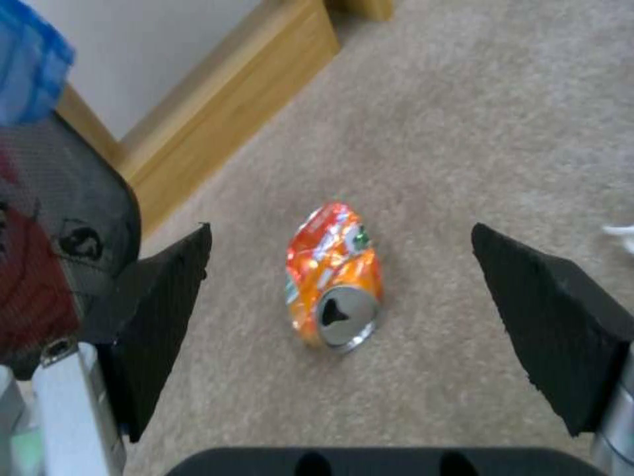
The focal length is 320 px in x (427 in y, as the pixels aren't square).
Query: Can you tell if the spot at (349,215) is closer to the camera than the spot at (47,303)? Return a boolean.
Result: false
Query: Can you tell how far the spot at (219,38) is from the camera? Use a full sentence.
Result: The z-distance from the camera to the spot at (219,38) is 45.2 in.
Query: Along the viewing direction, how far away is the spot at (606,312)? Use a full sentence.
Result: The camera is separated from the spot at (606,312) by 2.9 in.
